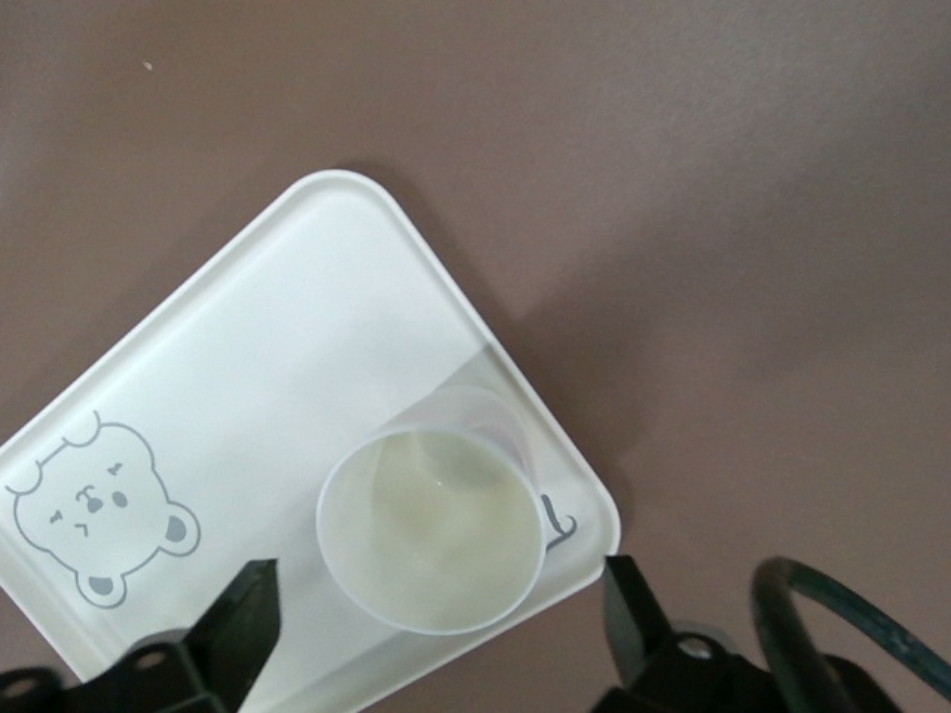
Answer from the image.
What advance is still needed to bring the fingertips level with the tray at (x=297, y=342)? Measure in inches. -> 4.2 inches.
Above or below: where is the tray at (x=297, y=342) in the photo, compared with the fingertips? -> Above.
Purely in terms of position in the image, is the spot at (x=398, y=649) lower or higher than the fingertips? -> Lower.
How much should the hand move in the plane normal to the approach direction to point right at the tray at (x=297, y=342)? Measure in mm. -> 71 millimetres to the left, then 55 millimetres up.
